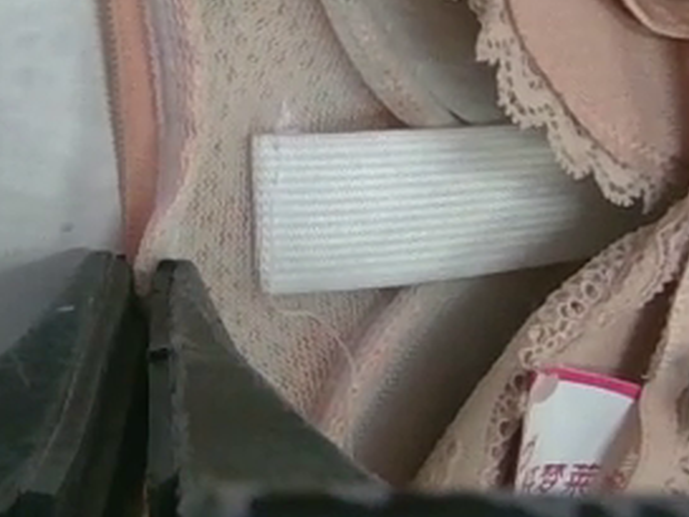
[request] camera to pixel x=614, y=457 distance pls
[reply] Approximately 15.4 centimeters
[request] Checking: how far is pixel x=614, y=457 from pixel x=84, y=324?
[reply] Approximately 7.8 centimeters
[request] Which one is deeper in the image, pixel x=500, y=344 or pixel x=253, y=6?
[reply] Pixel x=500, y=344
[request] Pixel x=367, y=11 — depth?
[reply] Approximately 14.1 centimeters
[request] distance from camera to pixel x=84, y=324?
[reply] Approximately 11.1 centimeters
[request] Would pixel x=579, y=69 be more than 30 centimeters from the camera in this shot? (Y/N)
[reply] N
